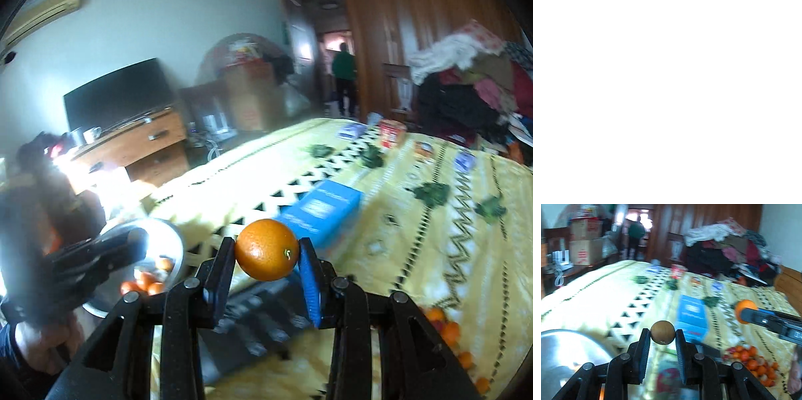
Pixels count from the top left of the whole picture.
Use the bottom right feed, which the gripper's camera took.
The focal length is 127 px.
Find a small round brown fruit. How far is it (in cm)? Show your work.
Pixel: (663, 332)
Opposite edges: (662, 320), (662, 345)
Span in the image = 345 - 320 = 25 px
Actual span ≈ 2.4 cm
Distance from the camera = focal length × actual span / span in the image = 127 × 2.4 / 25 = 12.2 cm
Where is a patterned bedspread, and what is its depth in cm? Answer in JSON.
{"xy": [598, 299], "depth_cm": 55.6}
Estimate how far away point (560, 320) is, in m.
0.362
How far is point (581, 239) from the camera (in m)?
1.205
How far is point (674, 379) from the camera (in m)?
0.267
